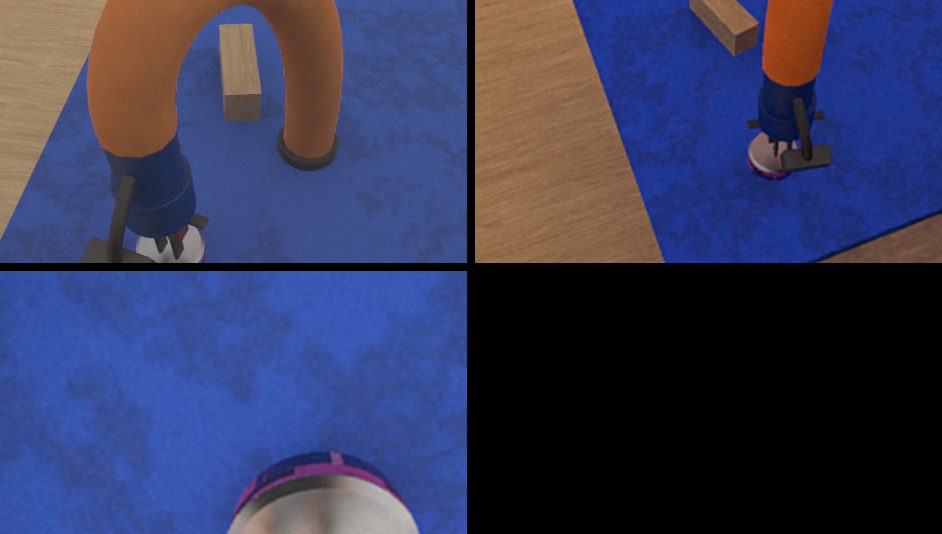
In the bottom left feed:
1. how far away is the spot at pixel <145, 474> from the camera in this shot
~185 mm
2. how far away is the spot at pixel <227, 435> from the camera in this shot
~173 mm
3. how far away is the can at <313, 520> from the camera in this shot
~137 mm
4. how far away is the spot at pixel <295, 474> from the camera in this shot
~143 mm
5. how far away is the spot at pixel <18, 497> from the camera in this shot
~205 mm
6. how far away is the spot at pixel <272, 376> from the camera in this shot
~164 mm
